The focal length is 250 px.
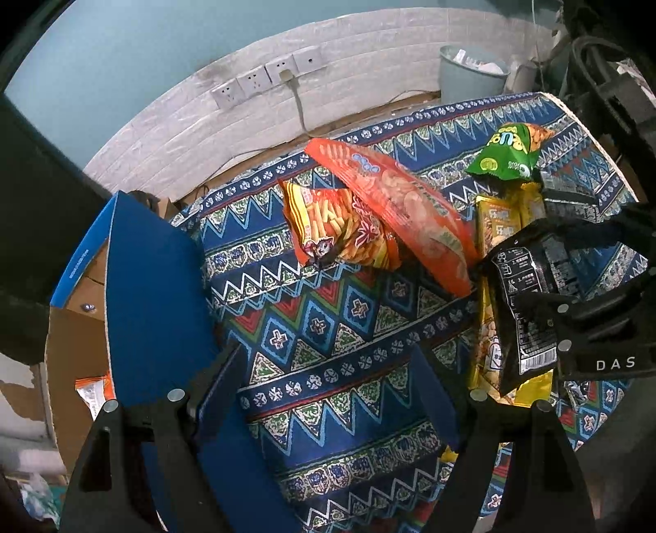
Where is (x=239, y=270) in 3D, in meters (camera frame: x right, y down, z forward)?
(-0.077, -0.005, 0.214)

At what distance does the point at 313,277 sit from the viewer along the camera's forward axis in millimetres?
211

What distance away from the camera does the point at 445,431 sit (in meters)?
0.07

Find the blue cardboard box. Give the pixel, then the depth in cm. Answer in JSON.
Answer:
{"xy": [151, 287], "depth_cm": 14.8}

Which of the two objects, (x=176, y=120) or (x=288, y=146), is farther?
(x=288, y=146)

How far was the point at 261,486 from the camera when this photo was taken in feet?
0.42

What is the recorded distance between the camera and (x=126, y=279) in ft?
0.41

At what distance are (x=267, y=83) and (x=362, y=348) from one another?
29.00 inches

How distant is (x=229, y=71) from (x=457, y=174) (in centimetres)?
65.2

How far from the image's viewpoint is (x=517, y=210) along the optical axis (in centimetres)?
17.5

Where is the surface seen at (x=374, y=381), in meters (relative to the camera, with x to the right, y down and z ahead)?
(0.036, 0.079, 0.175)

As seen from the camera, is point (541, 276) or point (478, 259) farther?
point (478, 259)

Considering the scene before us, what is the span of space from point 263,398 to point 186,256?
0.15 m

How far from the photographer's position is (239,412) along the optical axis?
16.4cm

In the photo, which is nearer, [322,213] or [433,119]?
[322,213]

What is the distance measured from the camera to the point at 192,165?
699 mm

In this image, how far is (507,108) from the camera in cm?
21.9

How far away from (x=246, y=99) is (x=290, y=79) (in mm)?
141
